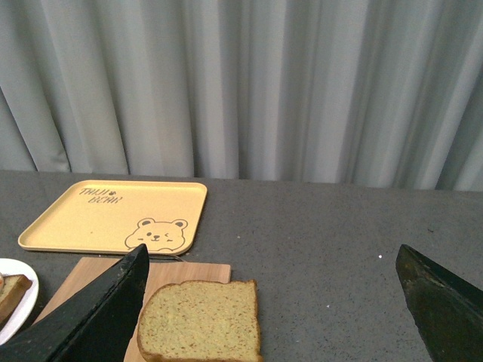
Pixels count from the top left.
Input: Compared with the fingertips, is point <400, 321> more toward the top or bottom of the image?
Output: Point <400, 321> is nearer the bottom of the image than the fingertips.
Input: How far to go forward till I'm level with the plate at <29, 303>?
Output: 18.4 cm or so.
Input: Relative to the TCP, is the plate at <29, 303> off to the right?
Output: No
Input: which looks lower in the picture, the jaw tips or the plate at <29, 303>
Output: The plate at <29, 303> is lower in the picture.
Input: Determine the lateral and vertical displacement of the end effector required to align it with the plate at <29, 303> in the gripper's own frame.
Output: It's 29.0 cm left and 26.3 cm down in the gripper's frame.
